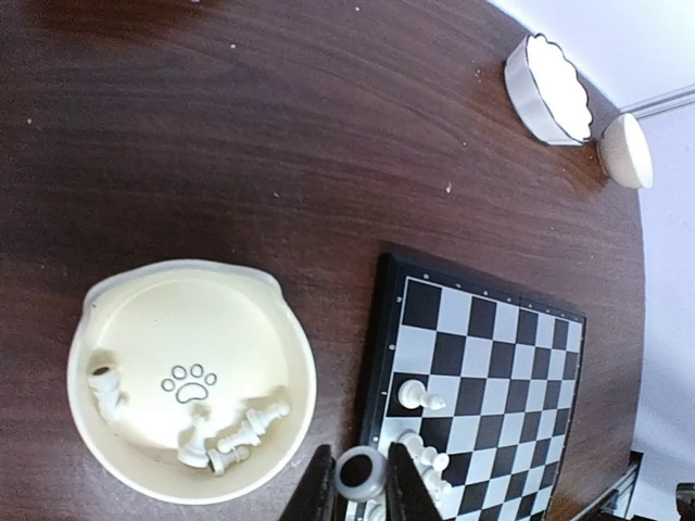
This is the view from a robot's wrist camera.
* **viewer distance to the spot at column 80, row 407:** 130 mm
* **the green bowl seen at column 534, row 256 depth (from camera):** not in frame
